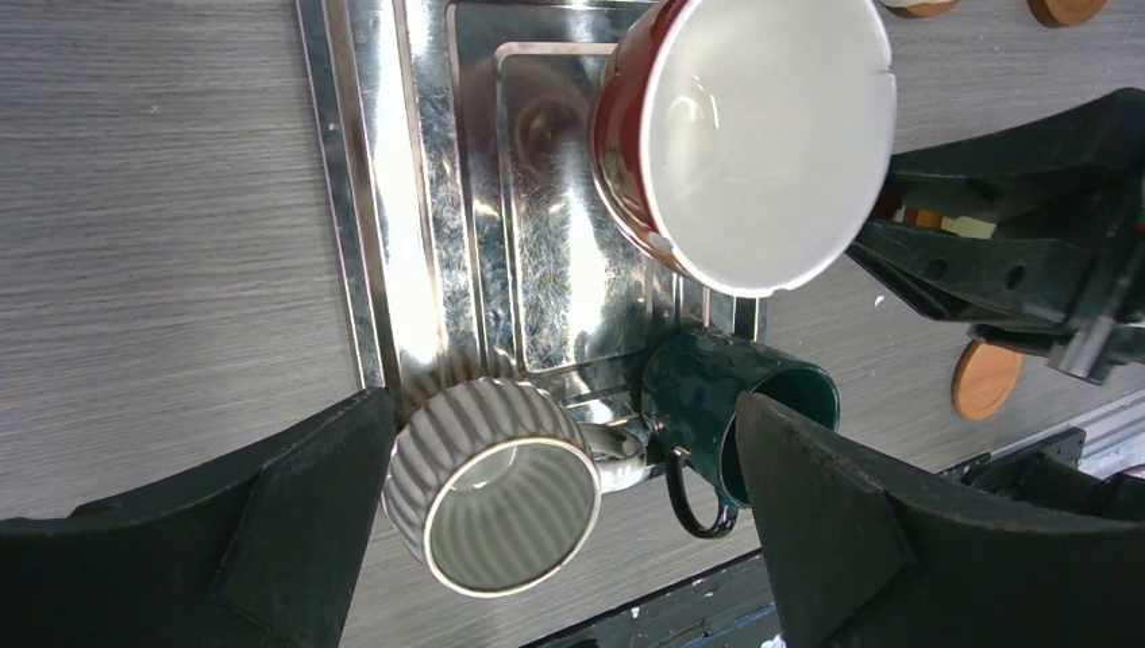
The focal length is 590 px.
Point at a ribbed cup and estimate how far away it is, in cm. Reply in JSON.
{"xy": [493, 500], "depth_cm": 32.0}
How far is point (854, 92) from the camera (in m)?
0.217
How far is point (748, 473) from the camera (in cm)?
13.8
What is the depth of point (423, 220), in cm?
29.1
